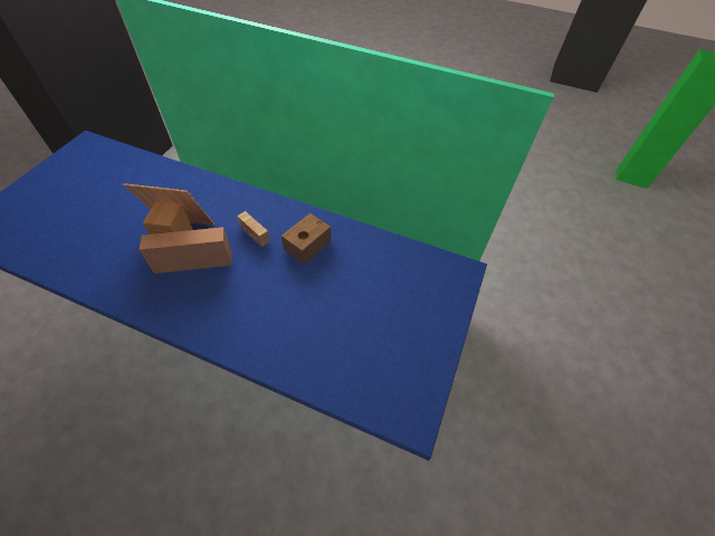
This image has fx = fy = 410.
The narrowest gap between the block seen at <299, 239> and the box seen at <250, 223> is 5.2 centimeters.
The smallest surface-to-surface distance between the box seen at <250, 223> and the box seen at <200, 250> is 7.2 centimeters.
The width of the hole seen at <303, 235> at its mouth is 3.0 centimeters.
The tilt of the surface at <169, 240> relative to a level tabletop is 2 deg.
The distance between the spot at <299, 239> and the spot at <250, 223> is 16.3 centimeters.
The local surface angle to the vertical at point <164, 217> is 90 deg.
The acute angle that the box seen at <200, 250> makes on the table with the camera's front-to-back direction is 78 deg.
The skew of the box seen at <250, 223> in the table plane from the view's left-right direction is 45 deg.
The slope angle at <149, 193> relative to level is 72 deg.
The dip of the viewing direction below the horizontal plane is 54 deg.
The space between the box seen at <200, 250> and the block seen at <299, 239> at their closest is 14.6 centimeters.
